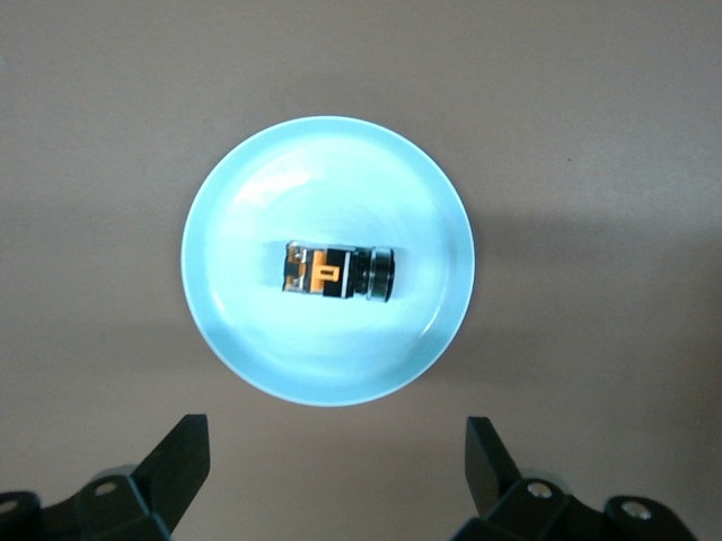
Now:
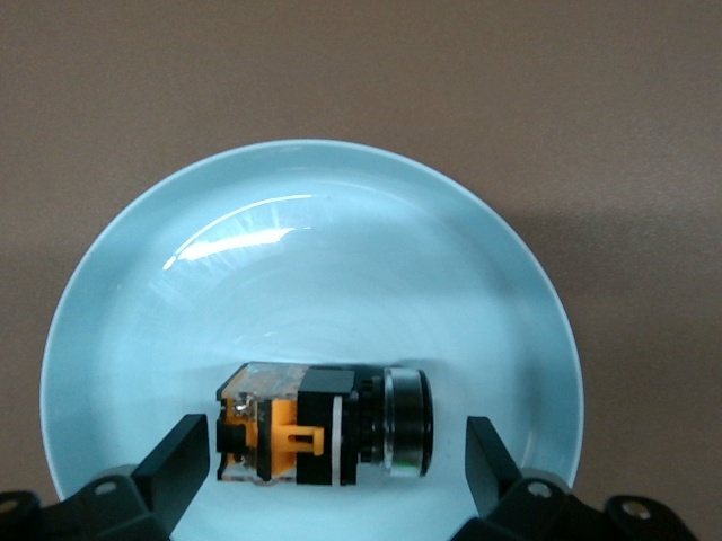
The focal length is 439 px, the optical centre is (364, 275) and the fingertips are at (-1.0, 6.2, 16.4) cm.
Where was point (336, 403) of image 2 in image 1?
[346, 255]
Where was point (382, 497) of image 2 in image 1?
[366, 307]
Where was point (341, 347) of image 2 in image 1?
[348, 235]
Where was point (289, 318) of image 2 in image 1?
[320, 216]
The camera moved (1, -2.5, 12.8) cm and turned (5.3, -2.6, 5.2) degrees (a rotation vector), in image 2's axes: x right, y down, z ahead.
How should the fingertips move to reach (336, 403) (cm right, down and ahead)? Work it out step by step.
Same point in image 1: (346, 255)
Lens distortion: small
Without the rotation = (346, 255) rotated by (-5.3, 2.6, -5.2) degrees = (366, 296)
Shift in y = 296 - 403 = -107 px
Pixels from centre = 296 - 275 = 21 px
Depth = (focal length * move down - pixels from centre * move ahead) / shift = (439 * (-2.5) - 21 * 12.8) / (-107) = (-1097.5 - 268.8) / (-107) = -1366.3 / (-107) = 12.8 cm
Right of the camera = (x - centre x) * depth / focal length = (336 - 364) * 12.8 / 439 = -0.8 cm
Down from the camera = (y - centre y) * depth / focal length = (403 - 275) * 12.8 / 439 = 3.7 cm
From the fingertips = (right, down, depth) - fingertips = (-0.8, 3.7, 12.8) - (-1.0, 6.2, 16.4) = (0.2, -2.5, -3.6) cm
Between the fingers? no
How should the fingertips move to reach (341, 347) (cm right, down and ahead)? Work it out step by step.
Same point in image 1: (348, 235)
Lens distortion: small
Without the rotation = (348, 235) rotated by (-5.3, 2.6, -5.2) degrees = (366, 276)
Shift in y = 276 - 347 = -71 px
Pixels from centre = 276 - 275 = 1 px
Depth = (focal length * move down - pixels from centre * move ahead) / shift = (439 * (-2.5) - 1 * 12.8) / (-71) = (-1097.5 - 12.8) / (-71) = -1110.3 / (-71) = 15.6 cm
Right of the camera = (x - centre x) * depth / focal length = (341 - 364) * 15.6 / 439 = -0.8 cm
Down from the camera = (y - centre y) * depth / focal length = (347 - 275) * 15.6 / 439 = 2.6 cm
From the fingertips = (right, down, depth) - fingertips = (-0.8, 2.6, 15.6) - (-1.0, 6.2, 16.4) = (0.2, -3.6, -0.8) cm
Between the fingers? no
